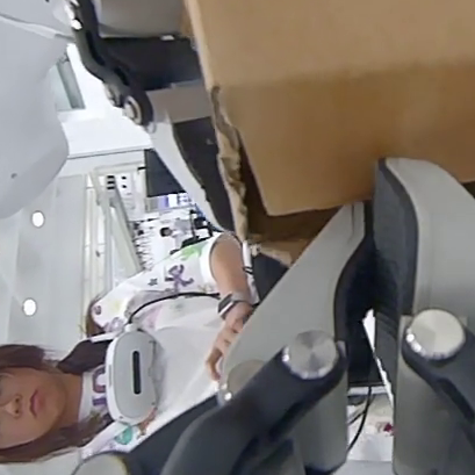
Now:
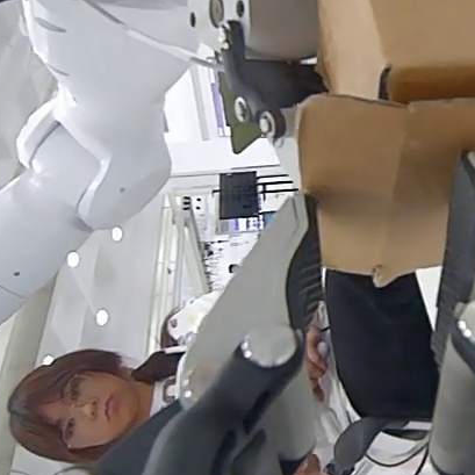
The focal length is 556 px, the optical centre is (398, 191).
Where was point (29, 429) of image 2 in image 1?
out of view
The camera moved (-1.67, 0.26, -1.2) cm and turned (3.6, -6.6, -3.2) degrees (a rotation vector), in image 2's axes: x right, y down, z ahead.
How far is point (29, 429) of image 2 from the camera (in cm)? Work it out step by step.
Match in image 1: out of view, so can't triangulate
Depth ≈ 93.6 cm
